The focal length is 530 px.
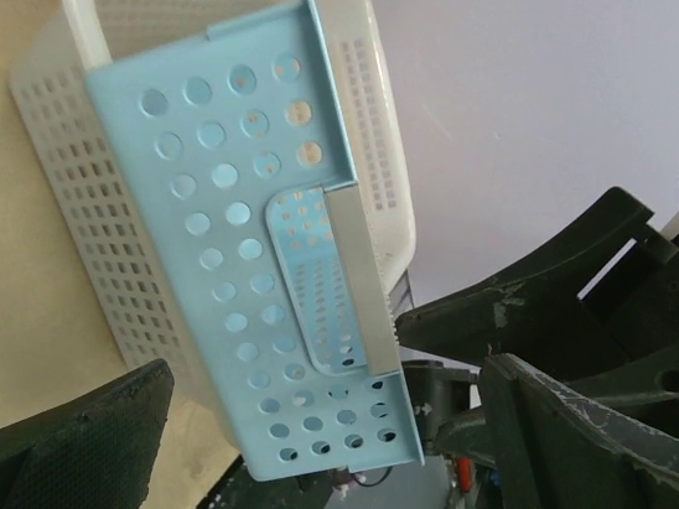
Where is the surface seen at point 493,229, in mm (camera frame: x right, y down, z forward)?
(213, -34, 728)

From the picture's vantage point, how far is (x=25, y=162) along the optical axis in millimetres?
295

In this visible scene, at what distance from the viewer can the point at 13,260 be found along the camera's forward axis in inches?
11.18

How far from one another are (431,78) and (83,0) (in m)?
0.54

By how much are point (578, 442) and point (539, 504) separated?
0.03 m

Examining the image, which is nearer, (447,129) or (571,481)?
(571,481)

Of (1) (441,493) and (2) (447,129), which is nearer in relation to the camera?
(2) (447,129)

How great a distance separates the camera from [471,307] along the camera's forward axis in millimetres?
223

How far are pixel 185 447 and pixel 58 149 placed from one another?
0.22 metres

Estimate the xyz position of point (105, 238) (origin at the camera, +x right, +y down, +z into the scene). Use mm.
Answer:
(-124, -8, 288)

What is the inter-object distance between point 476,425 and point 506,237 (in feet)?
1.92

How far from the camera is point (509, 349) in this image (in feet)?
0.79

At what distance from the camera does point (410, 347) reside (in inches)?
8.88

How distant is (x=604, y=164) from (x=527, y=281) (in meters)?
0.50

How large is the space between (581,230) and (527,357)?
63 mm

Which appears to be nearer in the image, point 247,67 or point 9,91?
point 247,67

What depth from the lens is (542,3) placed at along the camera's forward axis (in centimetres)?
60.8

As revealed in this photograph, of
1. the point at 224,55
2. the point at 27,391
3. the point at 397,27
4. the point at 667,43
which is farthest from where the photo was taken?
the point at 397,27

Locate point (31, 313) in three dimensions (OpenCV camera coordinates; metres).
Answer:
(-0.165, 0.032, 0.290)

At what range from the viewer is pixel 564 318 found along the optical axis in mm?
238

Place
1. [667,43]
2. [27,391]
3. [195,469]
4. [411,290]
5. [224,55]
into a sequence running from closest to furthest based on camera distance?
[224,55] < [27,391] < [195,469] < [667,43] < [411,290]

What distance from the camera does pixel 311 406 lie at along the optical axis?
0.741 ft

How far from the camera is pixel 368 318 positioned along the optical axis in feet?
0.67
